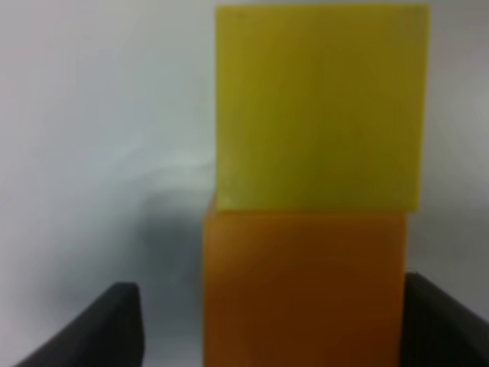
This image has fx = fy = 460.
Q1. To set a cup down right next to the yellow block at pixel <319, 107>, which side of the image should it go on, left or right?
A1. right

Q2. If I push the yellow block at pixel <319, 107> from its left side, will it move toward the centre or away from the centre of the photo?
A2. away from the centre

